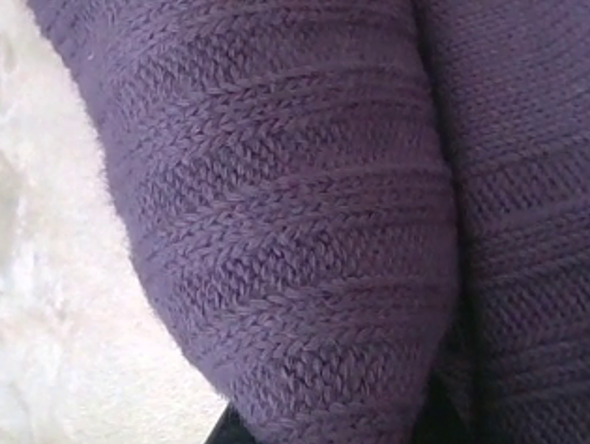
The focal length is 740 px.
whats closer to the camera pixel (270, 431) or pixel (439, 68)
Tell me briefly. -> Pixel (270, 431), it seems.
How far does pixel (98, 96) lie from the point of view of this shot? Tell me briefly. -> Roughly 8.4 cm from the viewpoint.
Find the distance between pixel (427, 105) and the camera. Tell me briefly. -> 9.0 cm.
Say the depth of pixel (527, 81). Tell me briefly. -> Roughly 8.8 cm from the viewpoint.
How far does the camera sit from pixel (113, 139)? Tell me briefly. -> 8.3 cm.
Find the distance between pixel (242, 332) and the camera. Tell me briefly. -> Close to 7.3 cm.
